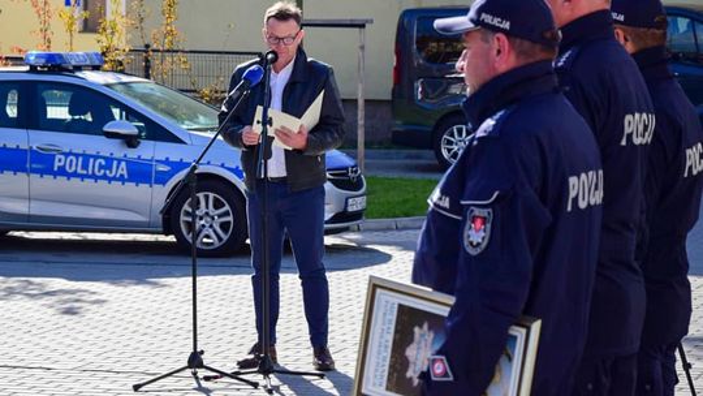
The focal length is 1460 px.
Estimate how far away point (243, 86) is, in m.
7.674
